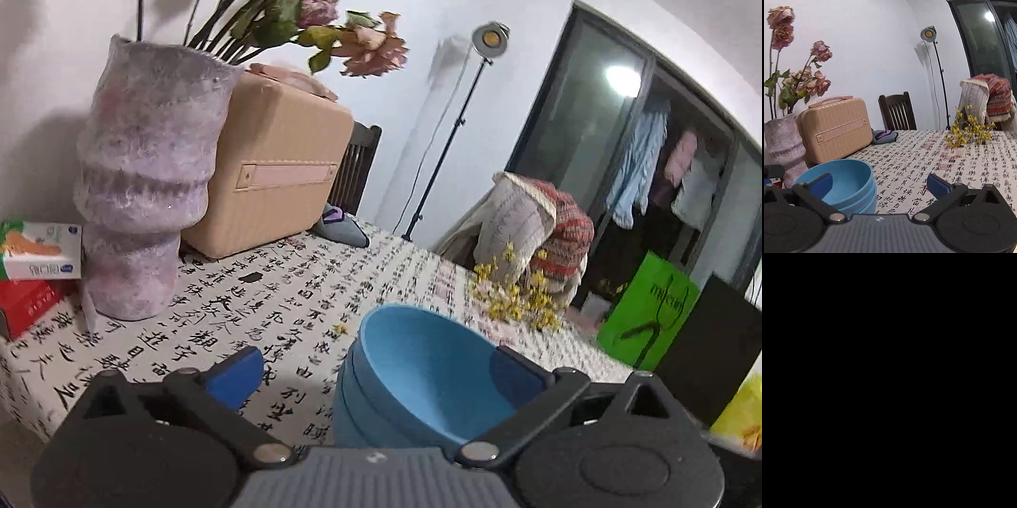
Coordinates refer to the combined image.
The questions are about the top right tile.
I want to know how far the chair at (897, 113) is from the yellow flower sprig at (969, 128).
(A) 39.4 cm
(B) 72.3 cm
B
Need to know how much deeper the chair at (897, 113) is than the yellow flower sprig at (969, 128).
(A) 38.8 cm
(B) 65.7 cm
B
The surface at (897, 144) closer than 150 cm to the lens?
(A) Yes
(B) No
A
What's the depth of the surface at (791, 55) in this frame?
(A) 54.2 cm
(B) 92.9 cm
(C) 31.6 cm
A
